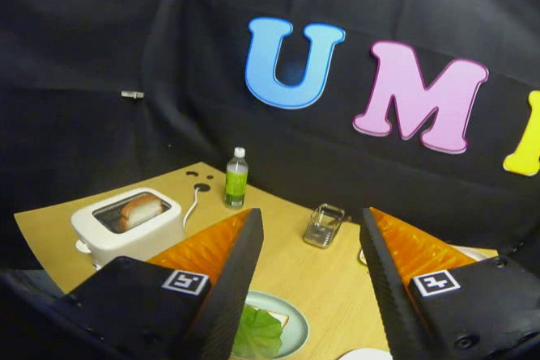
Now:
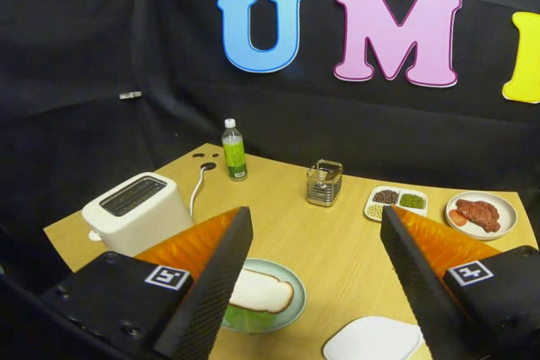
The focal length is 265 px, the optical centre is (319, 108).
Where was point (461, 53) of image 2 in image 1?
[475, 124]
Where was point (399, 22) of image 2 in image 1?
[426, 86]
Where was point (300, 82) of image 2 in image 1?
[316, 126]
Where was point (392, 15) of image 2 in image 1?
[421, 78]
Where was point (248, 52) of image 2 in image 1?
[270, 83]
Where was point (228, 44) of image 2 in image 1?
[251, 70]
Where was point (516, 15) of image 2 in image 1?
[532, 94]
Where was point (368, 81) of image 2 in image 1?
[384, 137]
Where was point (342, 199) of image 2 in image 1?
[337, 242]
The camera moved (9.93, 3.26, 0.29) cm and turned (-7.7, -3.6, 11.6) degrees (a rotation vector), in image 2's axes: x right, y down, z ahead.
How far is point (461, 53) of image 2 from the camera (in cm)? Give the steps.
In image 1: (475, 124)
Lens distortion: too large to triangulate
Depth ≈ 64.6 cm
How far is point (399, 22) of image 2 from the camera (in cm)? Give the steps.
In image 1: (426, 86)
Lens distortion: too large to triangulate
Depth ≈ 67.7 cm
